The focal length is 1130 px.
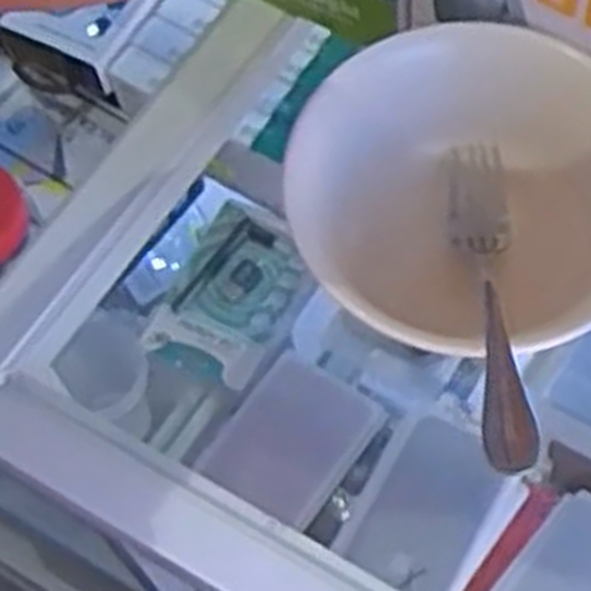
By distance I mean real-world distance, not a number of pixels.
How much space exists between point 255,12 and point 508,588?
0.373 metres

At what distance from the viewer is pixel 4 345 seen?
0.508 meters

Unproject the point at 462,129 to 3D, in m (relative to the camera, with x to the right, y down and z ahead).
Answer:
(0.077, -0.075, 0.519)

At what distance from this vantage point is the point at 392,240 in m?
0.489

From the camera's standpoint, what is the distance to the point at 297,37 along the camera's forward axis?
0.585 meters

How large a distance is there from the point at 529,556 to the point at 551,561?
0.046ft

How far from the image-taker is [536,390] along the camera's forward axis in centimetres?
73.7

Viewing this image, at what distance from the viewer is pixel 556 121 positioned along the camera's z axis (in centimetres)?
50.7

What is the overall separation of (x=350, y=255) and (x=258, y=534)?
4.86 inches

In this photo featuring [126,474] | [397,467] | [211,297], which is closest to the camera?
[126,474]

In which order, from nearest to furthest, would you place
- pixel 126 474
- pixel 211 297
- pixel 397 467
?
1. pixel 126 474
2. pixel 397 467
3. pixel 211 297

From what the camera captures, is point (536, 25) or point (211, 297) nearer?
point (536, 25)

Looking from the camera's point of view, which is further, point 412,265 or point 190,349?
point 190,349

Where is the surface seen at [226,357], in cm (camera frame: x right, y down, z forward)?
(-4.6, 4.2, 76.4)

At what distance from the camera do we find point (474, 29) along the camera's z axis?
0.500 m

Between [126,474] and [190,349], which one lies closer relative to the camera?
[126,474]

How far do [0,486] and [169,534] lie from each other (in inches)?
27.48

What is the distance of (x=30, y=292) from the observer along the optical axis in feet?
1.700

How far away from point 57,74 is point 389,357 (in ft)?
0.995

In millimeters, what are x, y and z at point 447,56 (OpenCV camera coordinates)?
(67, -105, 504)

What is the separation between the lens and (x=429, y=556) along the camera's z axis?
67.9 cm

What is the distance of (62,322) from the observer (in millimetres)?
529

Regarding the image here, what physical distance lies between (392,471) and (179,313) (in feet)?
0.606
